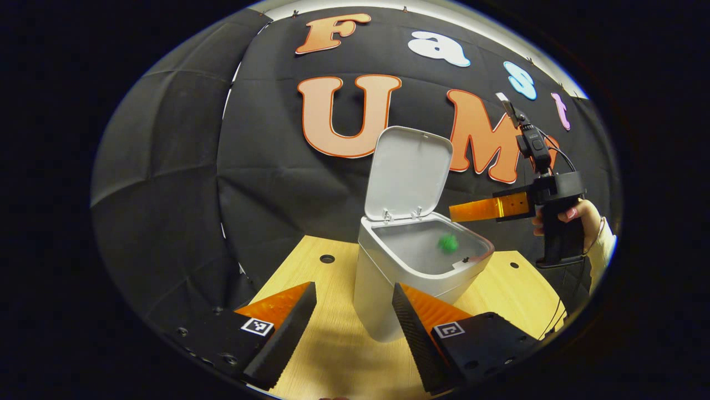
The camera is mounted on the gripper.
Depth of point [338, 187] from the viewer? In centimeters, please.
62.7 cm

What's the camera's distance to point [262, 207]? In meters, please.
0.643 m

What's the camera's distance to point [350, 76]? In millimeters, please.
419 mm

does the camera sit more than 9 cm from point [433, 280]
yes

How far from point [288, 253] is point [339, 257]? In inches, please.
11.0 in

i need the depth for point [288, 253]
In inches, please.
30.9 in

